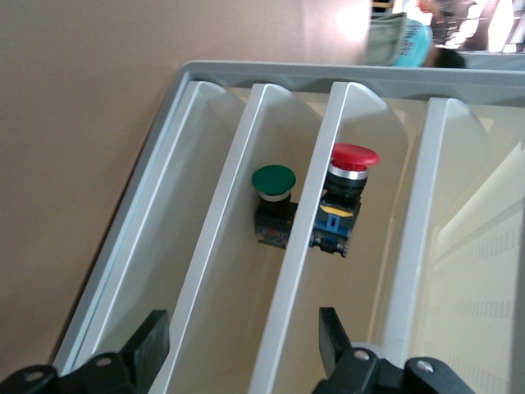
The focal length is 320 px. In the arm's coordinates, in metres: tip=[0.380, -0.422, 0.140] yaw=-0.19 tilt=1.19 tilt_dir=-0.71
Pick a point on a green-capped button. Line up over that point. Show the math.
Green-capped button: pixel (273, 201)
Spot straight below the gripper: (56, 246)
Offset right in the picture ≈ 0.124 m
Offset up in the picture ≈ -0.009 m, after correcting for the viewing angle (in raw pixels, the point is above the landing spot)
Picture right, in the arm's axes = (cos(yaw), sin(yaw)) = (cos(-0.19), sin(-0.19)) = (0.982, -0.189)
Picture up, in the arm's axes = (-sin(yaw), cos(yaw)) = (0.189, 0.982)
Move = offset right × picture right + offset up × picture up = 0.124 × (0.982, -0.189) + (-0.009) × (0.189, 0.982) = (0.120, -0.032) m
Goal = tip + move = (0.380, -0.422) + (0.120, -0.032) = (0.500, -0.454) m
Distance to move = √(0.120² + (-0.032)²) = 0.124 m
Lined up already (within 0.02 m)? 0.124 ≥ 0.02, so no
